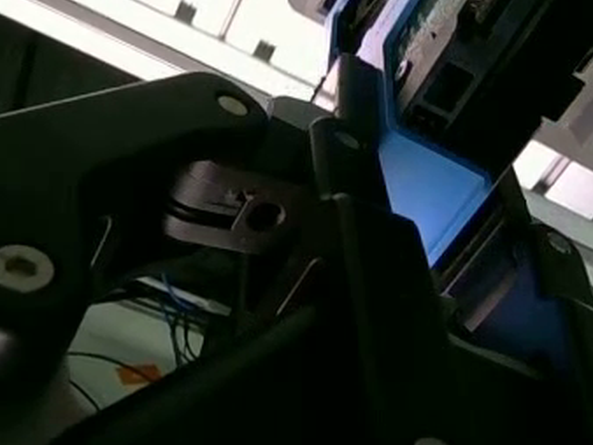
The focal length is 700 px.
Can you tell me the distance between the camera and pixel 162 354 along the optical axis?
142.9 cm

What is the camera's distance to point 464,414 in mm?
71

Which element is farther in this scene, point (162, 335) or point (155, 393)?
point (162, 335)

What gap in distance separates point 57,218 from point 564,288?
0.246 feet

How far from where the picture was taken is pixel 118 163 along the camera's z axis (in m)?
0.090

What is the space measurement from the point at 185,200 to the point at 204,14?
9.28 inches

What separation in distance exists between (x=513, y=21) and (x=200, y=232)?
0.199ft

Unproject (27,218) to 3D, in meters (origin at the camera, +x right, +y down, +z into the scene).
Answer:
(-0.028, -0.001, 0.075)

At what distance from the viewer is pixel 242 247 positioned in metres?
0.110

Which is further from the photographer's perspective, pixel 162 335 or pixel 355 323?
pixel 162 335

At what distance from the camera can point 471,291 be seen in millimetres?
128

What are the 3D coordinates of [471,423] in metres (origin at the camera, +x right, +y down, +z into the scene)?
(0.018, 0.021, 0.071)

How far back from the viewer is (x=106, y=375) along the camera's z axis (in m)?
1.486

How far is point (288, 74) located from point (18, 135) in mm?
256

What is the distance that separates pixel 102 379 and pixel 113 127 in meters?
1.489

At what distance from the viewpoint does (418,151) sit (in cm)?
12.2

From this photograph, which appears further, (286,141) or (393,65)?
(393,65)

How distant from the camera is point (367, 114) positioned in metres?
0.128

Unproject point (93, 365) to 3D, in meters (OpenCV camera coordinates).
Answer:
(-0.410, 0.290, 1.473)

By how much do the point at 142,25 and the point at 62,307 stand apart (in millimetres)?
281

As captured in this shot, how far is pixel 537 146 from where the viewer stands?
34.0cm

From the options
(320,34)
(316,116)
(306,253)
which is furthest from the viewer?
(320,34)

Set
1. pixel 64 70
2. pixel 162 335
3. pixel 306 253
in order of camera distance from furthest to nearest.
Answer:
pixel 162 335, pixel 64 70, pixel 306 253
